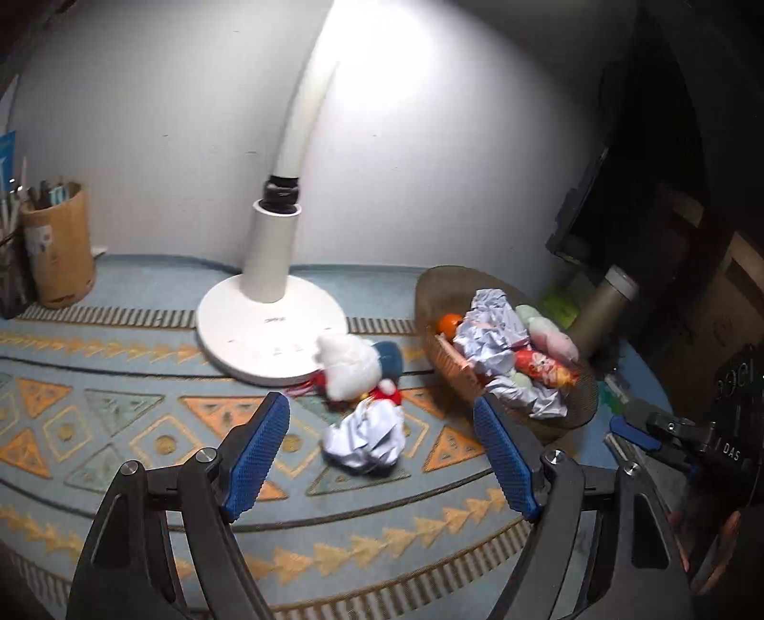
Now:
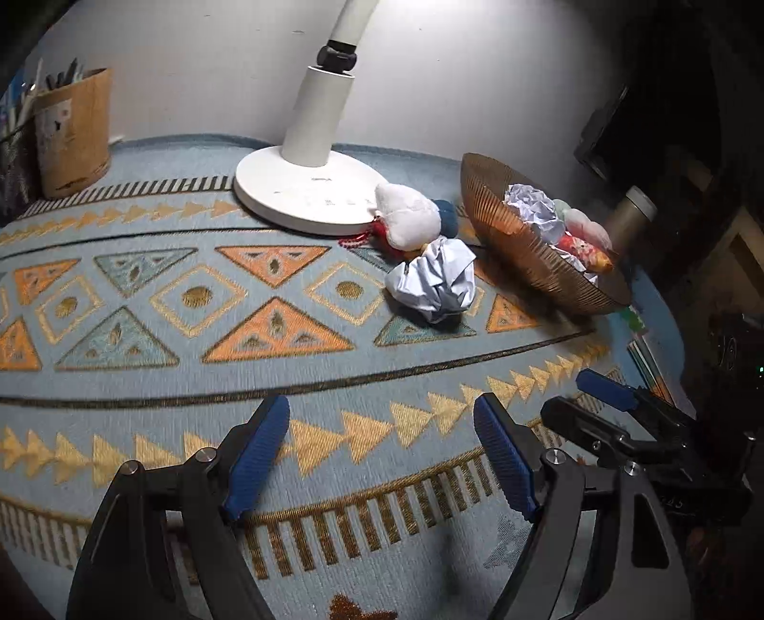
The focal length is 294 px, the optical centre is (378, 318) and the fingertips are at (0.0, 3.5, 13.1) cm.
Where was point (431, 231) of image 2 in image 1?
[368, 383]
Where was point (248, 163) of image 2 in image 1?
[209, 302]
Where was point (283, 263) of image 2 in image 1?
[235, 416]
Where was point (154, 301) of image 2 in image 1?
[133, 444]
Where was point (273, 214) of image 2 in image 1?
[226, 366]
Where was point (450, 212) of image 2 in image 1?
[392, 356]
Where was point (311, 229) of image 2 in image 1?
[259, 381]
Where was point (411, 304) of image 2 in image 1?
[340, 461]
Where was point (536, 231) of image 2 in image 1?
[480, 370]
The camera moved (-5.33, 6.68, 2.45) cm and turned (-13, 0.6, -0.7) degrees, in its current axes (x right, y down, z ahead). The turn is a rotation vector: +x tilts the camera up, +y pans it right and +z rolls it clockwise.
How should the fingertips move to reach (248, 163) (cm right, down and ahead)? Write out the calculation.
Match in image 1: (209, 302)
Lens distortion: too large to triangulate
Depth ≈ 22.7 cm
Right of the camera ≈ -12.2 cm
Down from the camera ≈ -14.5 cm
Offset = (right, down, depth) - fingertips = (-12.2, -14.5, 22.7) - (0.0, 3.5, 13.1) = (-12.2, -18.0, 9.6) cm
Between the fingers? no
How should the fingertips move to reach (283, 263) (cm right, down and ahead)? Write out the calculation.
Match in image 1: (235, 416)
Lens distortion: too large to triangulate
Depth ≈ 19.3 cm
Right of the camera ≈ -6.5 cm
Down from the camera ≈ -3.8 cm
Offset = (right, down, depth) - fingertips = (-6.5, -3.8, 19.3) - (0.0, 3.5, 13.1) = (-6.5, -7.3, 6.2) cm
Between the fingers? no
